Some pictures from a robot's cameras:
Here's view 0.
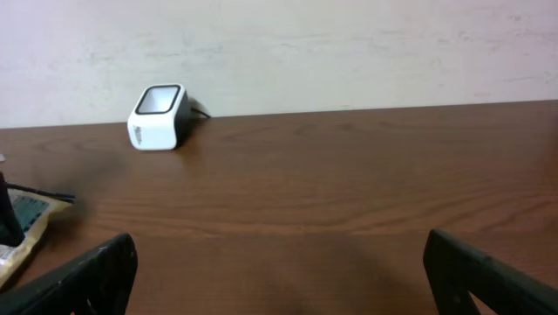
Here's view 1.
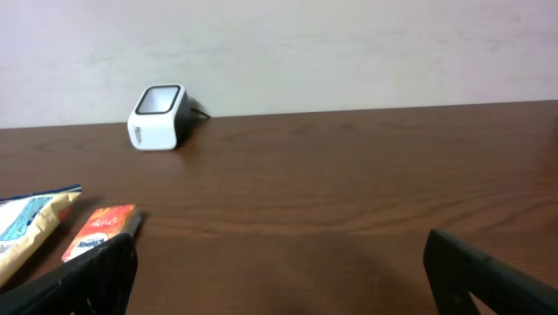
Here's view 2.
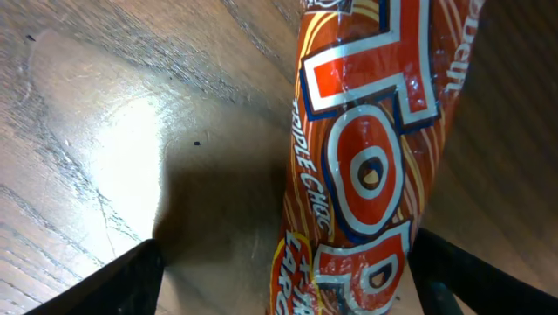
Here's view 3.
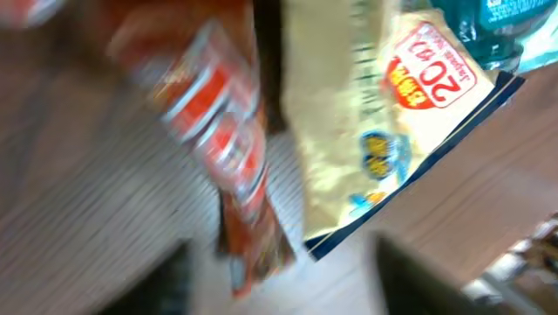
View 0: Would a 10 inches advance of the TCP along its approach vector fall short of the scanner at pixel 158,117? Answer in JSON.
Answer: {"value": true}
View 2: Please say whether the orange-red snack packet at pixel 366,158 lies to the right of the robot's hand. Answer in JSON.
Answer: {"value": true}
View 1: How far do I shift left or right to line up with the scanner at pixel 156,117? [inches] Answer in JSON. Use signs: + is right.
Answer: {"right_in": -8.1}
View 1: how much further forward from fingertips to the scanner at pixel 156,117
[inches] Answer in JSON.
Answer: {"value_in": 15.4}
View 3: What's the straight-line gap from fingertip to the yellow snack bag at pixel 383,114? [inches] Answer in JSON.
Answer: {"value_in": 2.4}
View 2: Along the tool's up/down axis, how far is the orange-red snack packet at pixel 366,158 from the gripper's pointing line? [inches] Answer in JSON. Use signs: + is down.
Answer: {"down_in": -1.8}
